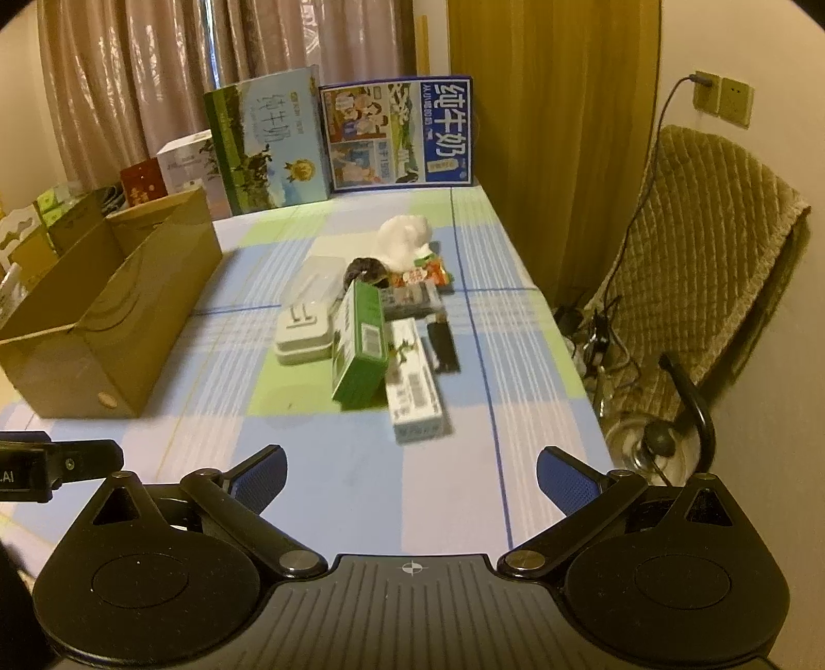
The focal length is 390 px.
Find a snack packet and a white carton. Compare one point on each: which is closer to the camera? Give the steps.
Snack packet: pixel (420, 273), depth ~ 45.1 cm
White carton: pixel (415, 397), depth ~ 30.9 cm
Depths: 30.9 < 45.1
Answer: white carton
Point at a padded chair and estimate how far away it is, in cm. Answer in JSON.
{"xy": [711, 247], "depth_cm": 52.8}
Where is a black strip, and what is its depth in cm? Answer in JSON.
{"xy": [443, 345], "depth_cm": 38.1}
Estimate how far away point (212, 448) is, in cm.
31.0
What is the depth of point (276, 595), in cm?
4.7
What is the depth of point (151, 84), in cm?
106.8
